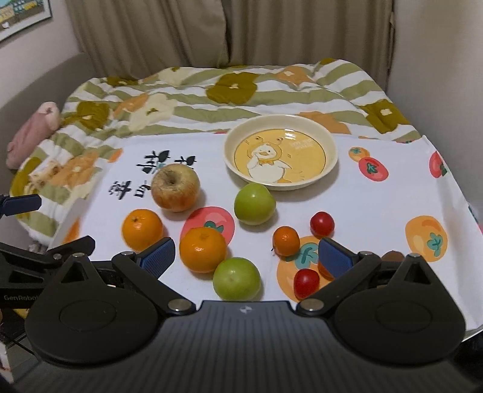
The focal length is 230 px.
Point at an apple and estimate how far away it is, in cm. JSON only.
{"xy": [175, 187], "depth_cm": 29.5}
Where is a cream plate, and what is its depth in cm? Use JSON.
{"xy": [330, 141], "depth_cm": 37.2}
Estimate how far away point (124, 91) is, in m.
1.162
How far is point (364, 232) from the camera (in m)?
0.278
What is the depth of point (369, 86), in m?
0.876
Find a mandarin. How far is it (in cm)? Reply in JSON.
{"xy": [203, 249], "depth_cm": 24.3}
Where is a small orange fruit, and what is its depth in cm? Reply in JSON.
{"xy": [286, 241], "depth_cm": 25.5}
